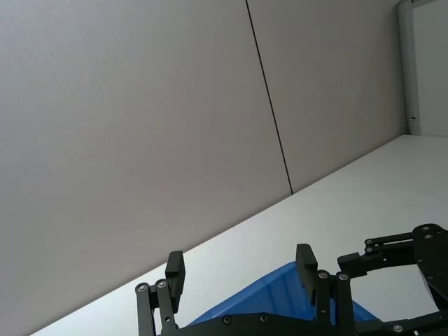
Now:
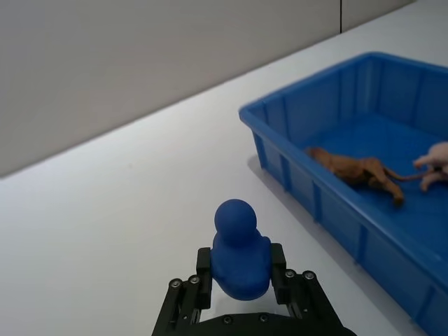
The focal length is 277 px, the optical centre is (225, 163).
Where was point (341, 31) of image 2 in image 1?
[292, 193]
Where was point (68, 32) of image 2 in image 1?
[31, 233]
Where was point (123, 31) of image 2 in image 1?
[84, 224]
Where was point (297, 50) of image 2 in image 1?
[253, 214]
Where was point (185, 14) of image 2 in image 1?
[143, 202]
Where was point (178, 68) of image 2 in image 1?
[137, 247]
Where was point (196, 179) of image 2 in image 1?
out of view
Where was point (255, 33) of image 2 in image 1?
[210, 206]
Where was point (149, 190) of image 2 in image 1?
out of view
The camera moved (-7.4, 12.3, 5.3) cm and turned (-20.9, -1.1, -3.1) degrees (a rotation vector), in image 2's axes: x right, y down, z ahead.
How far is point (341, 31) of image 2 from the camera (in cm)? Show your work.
Match in image 1: (292, 193)
Lens distortion: small
With the camera's turn undone = (292, 193) rotated by (20.9, 1.1, 3.1) degrees = (301, 94)
Shift in y = 94 - 31 = 63 px
Pixels from centre = 94 - 163 = -69 px
Depth = (focal length * move down - pixels from centre * move ahead) / shift = (277 * 12.3 - (-69) * 5.3) / 63 = (3407.1 - (-365.7)) / 63 = 3772.8 / 63 = 59.9 cm
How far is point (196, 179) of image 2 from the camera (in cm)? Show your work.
Match in image 1: out of view, so can't triangulate
Estimated depth ≈ 31.9 cm
